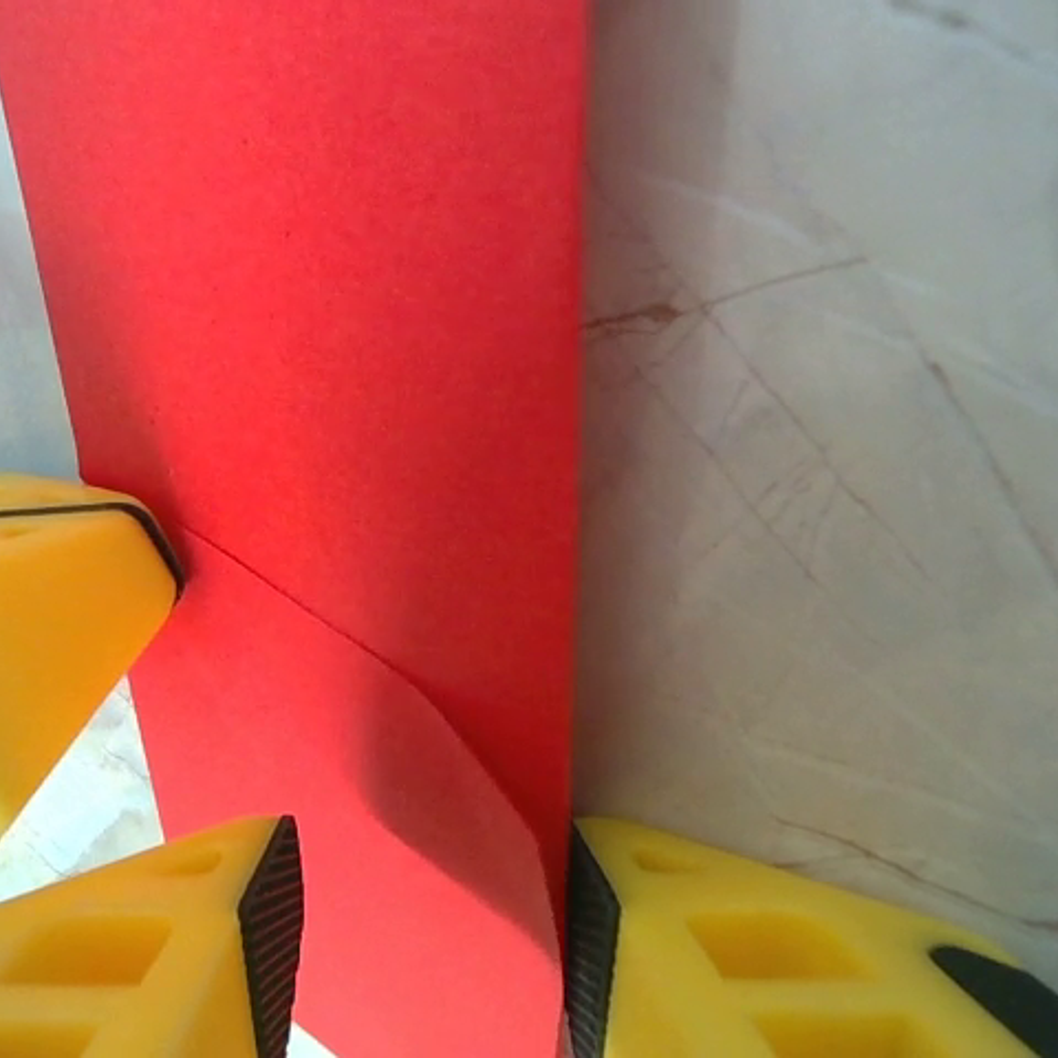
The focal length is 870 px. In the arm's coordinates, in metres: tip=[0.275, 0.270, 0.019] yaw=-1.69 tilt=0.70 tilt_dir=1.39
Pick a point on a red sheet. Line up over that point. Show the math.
Red sheet: pixel (303, 208)
Going straight down, the gripper lands at: (467, 822)
Offset right in the image ~ -0.020 m
Offset up in the image ~ 0.065 m
Image right, in the arm's axes = (cos(yaw), sin(yaw)) = (cos(-1.69), sin(-1.69)) = (-0.119, -0.993)
Image up, in the arm's axes = (-sin(yaw), cos(yaw)) = (0.993, -0.119)
Move = offset right * image right + offset up * image up = -0.020 * (-0.119, -0.993) + 0.065 * (0.993, -0.119) = (0.067, 0.012) m
New position = tip + move = (0.275, 0.270) + (0.067, 0.012) = (0.342, 0.282) m
Length of the move = sqrt(0.067**2 + 0.012**2) = 0.068 m
Lined up to begin with (within 0.02 m)? 0.068 >= 0.02, so no
